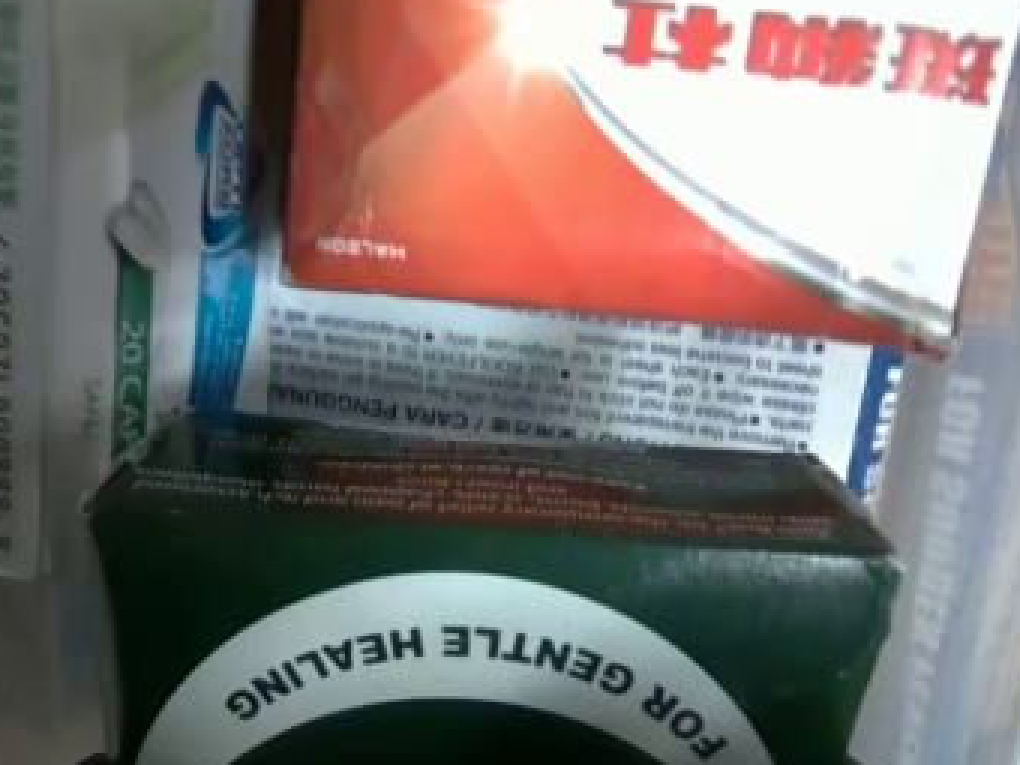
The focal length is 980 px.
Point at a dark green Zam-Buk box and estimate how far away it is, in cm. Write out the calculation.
Pixel: (499, 658)
Edges: (121, 705), (856, 705)
Size in pixels = 856 - 121 = 735 px
Actual size ≈ 5.9 cm
Depth = focal length × actual size / size in pixels = 980 × 5.9 / 735 = 7.9 cm
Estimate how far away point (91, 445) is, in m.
0.097
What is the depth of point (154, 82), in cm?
9.6
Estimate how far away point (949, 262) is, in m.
0.094
